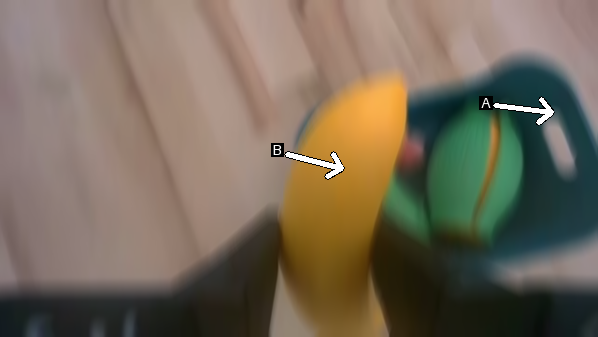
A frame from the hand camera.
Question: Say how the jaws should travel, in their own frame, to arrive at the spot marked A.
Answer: Right by 14.1cm, up by 2.5cm and forward by 8.3cm.

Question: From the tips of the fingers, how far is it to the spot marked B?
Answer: ~3.2cm.

